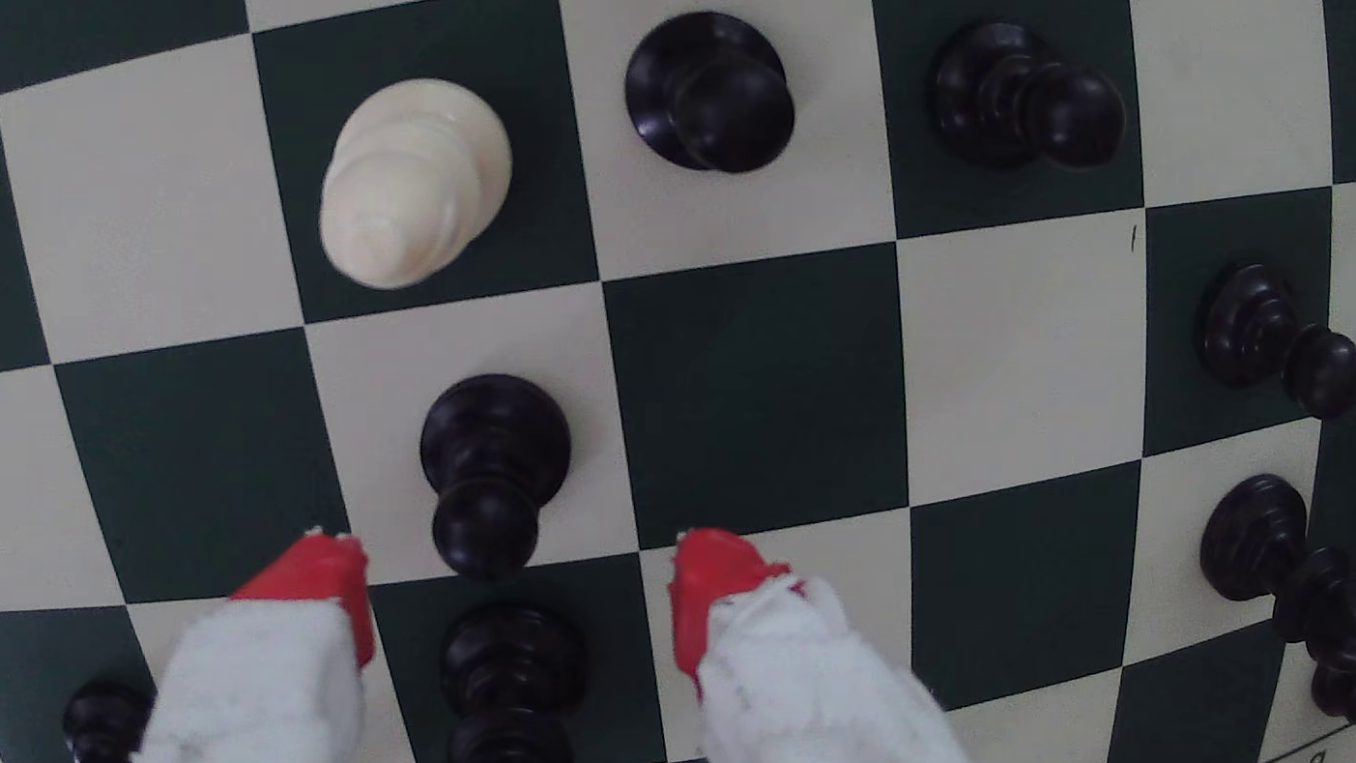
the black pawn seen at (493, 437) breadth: 1.7 cm
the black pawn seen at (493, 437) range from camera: 14.1 cm
